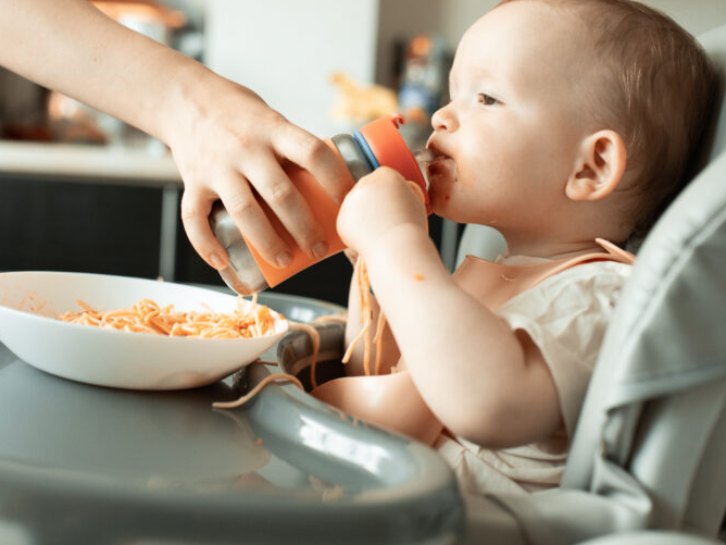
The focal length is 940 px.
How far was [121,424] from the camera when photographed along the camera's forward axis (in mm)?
600

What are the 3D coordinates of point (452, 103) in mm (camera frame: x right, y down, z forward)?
(85, -160, 891)

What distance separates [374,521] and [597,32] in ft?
1.89

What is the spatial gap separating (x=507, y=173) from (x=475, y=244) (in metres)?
0.21

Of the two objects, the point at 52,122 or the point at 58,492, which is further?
the point at 52,122

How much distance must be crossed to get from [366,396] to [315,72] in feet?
6.56

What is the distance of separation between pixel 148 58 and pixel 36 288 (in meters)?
0.22

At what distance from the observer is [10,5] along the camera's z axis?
804 millimetres

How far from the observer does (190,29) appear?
274cm

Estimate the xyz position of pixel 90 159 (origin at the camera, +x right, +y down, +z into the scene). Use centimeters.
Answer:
(-63, -26, 215)

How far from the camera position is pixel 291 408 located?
63 centimetres

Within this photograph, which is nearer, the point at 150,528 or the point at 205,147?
the point at 150,528

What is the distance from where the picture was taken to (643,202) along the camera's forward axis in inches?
34.7

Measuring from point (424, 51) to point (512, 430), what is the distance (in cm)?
215

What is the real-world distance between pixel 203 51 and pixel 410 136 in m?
0.75

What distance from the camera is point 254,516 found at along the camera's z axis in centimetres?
43

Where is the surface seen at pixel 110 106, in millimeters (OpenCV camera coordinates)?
(-214, -141, 788)

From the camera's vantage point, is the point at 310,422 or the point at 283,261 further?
the point at 283,261

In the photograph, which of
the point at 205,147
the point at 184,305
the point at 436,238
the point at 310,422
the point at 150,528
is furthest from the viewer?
the point at 436,238

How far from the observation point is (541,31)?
0.86 metres

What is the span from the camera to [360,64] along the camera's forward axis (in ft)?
8.70

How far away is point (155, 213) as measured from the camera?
219cm

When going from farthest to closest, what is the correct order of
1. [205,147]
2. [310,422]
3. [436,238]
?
[436,238] > [205,147] > [310,422]
